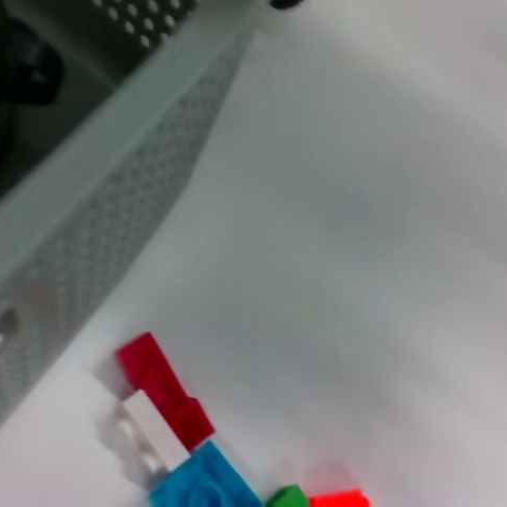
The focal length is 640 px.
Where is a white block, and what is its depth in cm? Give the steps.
Location: (138, 407)
Opposite edges: (130, 397), (179, 465)
Size in the image = sqrt((179 - 130)^2 + (465 - 397)^2) = 84 px
Actual size ≈ 3.2 cm
Distance from the camera = focal length * actual size / size in the image = 640 * 3.2 / 84 = 24.4 cm
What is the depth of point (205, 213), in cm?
30.1
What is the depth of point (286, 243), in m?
0.302
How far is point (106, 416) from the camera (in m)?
0.256
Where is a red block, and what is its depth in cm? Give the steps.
Location: (148, 370)
Opposite edges: (130, 342), (199, 443)
Size in the image = sqrt((199 - 130)^2 + (443 - 342)^2) = 122 px
Actual size ≈ 4.8 cm
Distance from the camera = focal length * actual size / size in the image = 640 * 4.8 / 122 = 25.2 cm
